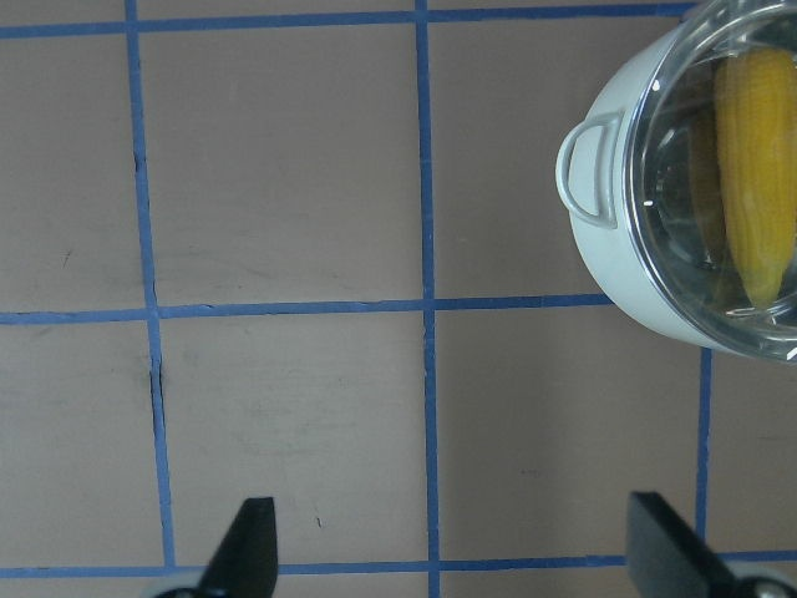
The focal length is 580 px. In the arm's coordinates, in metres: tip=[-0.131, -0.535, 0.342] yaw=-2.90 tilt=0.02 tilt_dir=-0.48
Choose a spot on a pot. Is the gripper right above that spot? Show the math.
Pot: pixel (629, 162)
Spot straight below the gripper: (423, 331)
Gap right in the picture ≈ 0.128 m
Gap up in the picture ≈ 0.125 m
Picture right, in the arm's axes = (cos(yaw), sin(yaw)) = (cos(-2.90), sin(-2.90)) = (-0.971, -0.239)
Picture up, in the arm's axes = (-sin(yaw), cos(yaw)) = (0.239, -0.971)
Move = gap right × picture right + gap up × picture up = 0.128 × (-0.971, -0.239) + 0.125 × (0.239, -0.971) = (-0.094, -0.152) m
Goal = tip + move = (-0.131, -0.535) + (-0.094, -0.152) = (-0.225, -0.687) m
Distance to move = √((-0.094)² + (-0.152)²) = 0.179 m
Lined up (within 0.02 m)? 0.179 ≥ 0.02, so no
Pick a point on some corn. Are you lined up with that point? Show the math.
Corn: pixel (756, 81)
Spot straight below the gripper: (423, 331)
Gap right in the picture ≈ 0.224 m
Gap up in the picture ≈ 0.183 m
Picture right, in the arm's axes = (cos(yaw), sin(yaw)) = (cos(-2.90), sin(-2.90)) = (-0.971, -0.239)
Picture up, in the arm's axes = (-sin(yaw), cos(yaw)) = (0.239, -0.971)
Move = gap right × picture right + gap up × picture up = 0.224 × (-0.971, -0.239) + 0.183 × (0.239, -0.971) = (-0.174, -0.231) m
Goal = tip + move = (-0.131, -0.535) + (-0.174, -0.231) = (-0.305, -0.766) m
Distance to move = √((-0.174)² + (-0.231)²) = 0.289 m
Lined up (within 0.02 m)? 0.289 ≥ 0.02, so no
